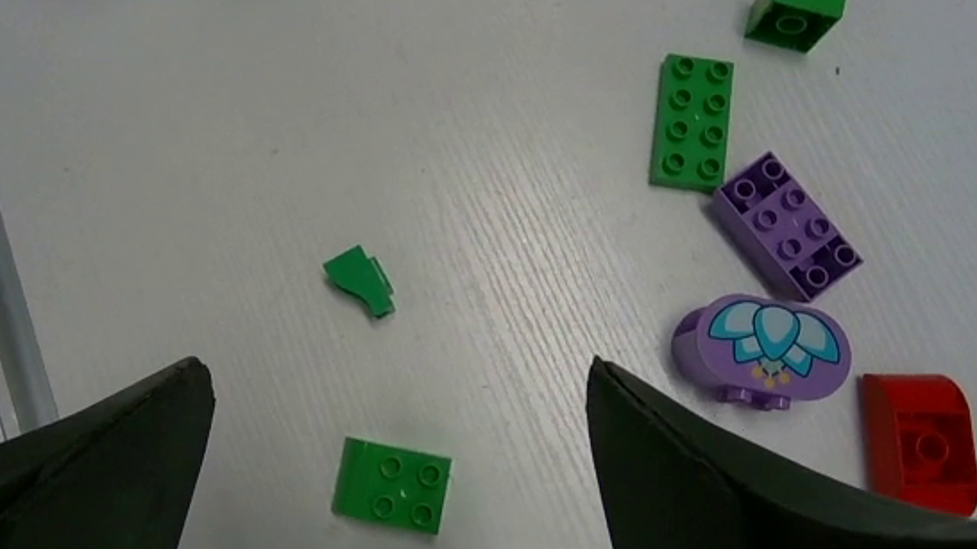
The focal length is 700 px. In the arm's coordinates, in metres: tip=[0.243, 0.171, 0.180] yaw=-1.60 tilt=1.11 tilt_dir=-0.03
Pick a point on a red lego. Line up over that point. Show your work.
Red lego: at (918, 422)
Where the gripper would land: (412, 419)
Gap right in the image ≈ 0.211 m
Gap up in the image ≈ -0.002 m
Image right, in the arm's axes = (cos(yaw), sin(yaw)) = (cos(-1.60), sin(-1.60)) = (-0.029, -1.000)
Image up, in the arm's axes = (-sin(yaw), cos(yaw)) = (1.000, -0.029)
Move = gap right × image right + gap up × image up = 0.211 × (-0.029, -1.000) + (-0.002) × (1.000, -0.029) = (-0.008, -0.211) m
Goal = tip + move = (0.243, 0.171) + (-0.008, -0.211) = (0.235, -0.040) m
Length of the move = √((-0.008)² + (-0.211)²) = 0.211 m
Lined up before moving (within 0.02 m)? 0.211 ≥ 0.02, so no
